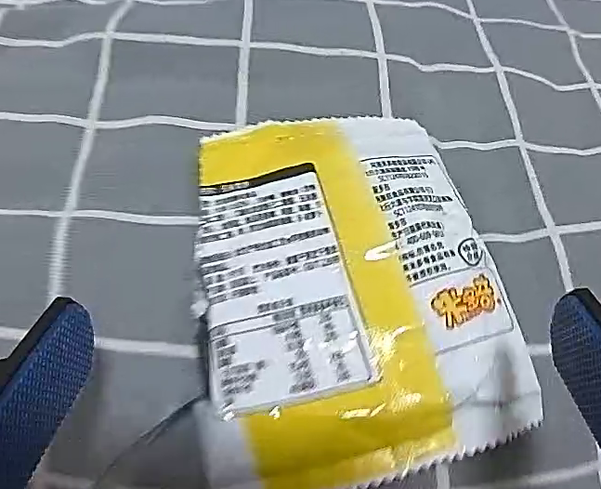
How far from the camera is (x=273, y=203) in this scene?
0.503 feet

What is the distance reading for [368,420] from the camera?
0.415 ft

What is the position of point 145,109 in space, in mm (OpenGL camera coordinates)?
(-51, 43, -178)

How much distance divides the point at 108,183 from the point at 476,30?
163mm

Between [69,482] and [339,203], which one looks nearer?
[69,482]

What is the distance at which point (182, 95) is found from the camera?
0.600ft

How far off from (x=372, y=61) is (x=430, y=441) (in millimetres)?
136

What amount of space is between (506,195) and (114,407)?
0.437 ft

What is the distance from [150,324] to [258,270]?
0.032 meters

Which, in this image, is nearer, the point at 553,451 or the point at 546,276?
the point at 553,451

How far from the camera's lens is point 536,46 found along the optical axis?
0.225m

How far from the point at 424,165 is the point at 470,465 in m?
0.087

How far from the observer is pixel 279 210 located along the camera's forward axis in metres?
0.152

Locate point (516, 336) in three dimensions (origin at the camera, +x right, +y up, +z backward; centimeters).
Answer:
(5.7, -2.6, -14.4)

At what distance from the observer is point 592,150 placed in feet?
0.634

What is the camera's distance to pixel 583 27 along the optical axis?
0.792 ft

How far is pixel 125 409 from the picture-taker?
133mm

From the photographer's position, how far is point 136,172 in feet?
0.546

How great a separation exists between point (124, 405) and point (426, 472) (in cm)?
7.6

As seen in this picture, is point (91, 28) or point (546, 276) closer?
point (546, 276)

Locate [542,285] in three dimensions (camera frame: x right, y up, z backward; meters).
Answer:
(0.072, -0.014, -0.161)

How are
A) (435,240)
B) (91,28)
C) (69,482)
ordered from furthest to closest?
(91,28), (435,240), (69,482)

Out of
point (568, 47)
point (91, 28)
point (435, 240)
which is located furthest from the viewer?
point (568, 47)
